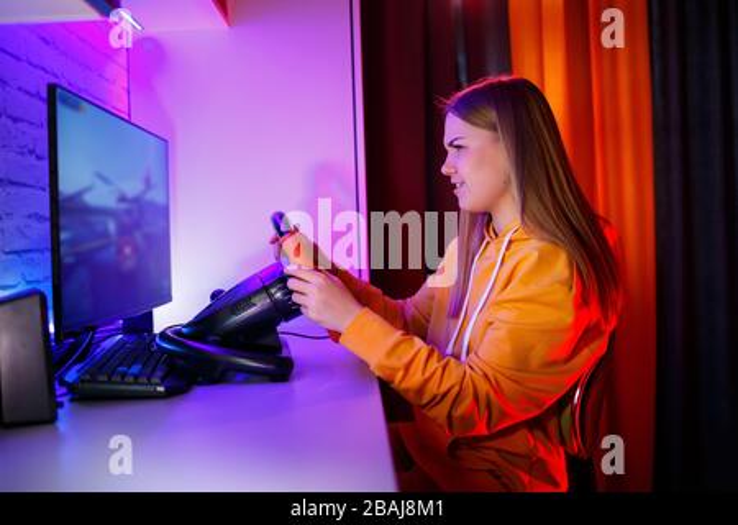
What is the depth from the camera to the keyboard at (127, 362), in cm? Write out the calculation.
Opposite edges: (62, 378), (189, 375)
Real size parallel to the image plane ≈ 20.1 cm
Size in the image = √((189 − 62)² + (378 − 375)²) = 127 px
Focal length ≈ 490 px
Depth = focal length × real size / size in the image = 490 × 20.1 / 127 = 77.6 cm
